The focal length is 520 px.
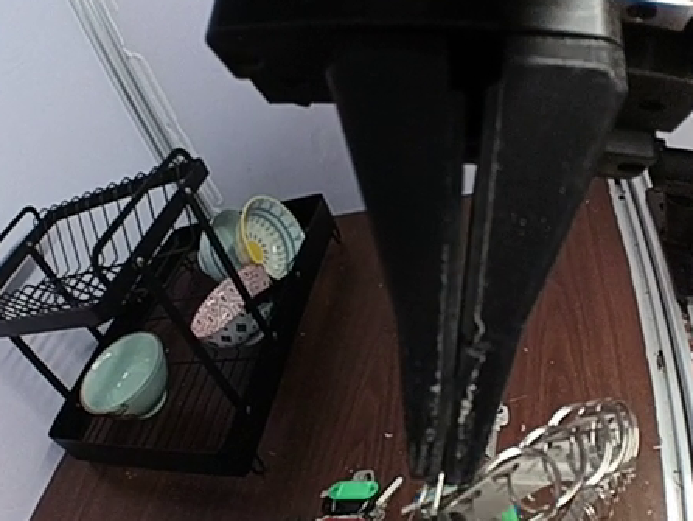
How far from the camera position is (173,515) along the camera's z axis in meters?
0.48

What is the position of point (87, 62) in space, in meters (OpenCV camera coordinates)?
(-0.421, -0.319, 0.739)

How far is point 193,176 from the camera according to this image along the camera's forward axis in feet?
1.53

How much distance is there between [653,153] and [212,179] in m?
0.88

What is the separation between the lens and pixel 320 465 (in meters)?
0.47

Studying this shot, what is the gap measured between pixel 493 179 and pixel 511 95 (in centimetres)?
1.3

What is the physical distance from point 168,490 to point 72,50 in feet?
2.16

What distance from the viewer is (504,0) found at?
0.07 meters

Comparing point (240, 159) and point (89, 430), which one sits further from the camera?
point (240, 159)

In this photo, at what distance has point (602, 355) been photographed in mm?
449

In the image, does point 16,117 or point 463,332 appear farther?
point 16,117

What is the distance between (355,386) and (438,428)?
461 millimetres

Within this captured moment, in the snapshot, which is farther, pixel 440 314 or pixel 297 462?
pixel 297 462

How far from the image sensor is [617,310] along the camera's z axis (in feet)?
1.58

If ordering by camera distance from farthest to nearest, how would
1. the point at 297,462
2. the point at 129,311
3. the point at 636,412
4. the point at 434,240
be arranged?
1. the point at 129,311
2. the point at 297,462
3. the point at 636,412
4. the point at 434,240

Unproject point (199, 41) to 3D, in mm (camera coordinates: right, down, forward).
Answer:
(-229, -338, 740)

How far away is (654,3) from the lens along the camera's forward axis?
0.07 m

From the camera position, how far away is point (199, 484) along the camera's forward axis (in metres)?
0.50

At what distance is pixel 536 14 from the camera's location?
0.07m

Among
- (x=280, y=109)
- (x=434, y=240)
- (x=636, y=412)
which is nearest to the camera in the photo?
(x=434, y=240)

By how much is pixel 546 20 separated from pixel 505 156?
0.073ft

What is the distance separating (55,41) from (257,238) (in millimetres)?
453

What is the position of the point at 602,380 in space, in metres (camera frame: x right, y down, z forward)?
(0.232, 0.109, 0.429)
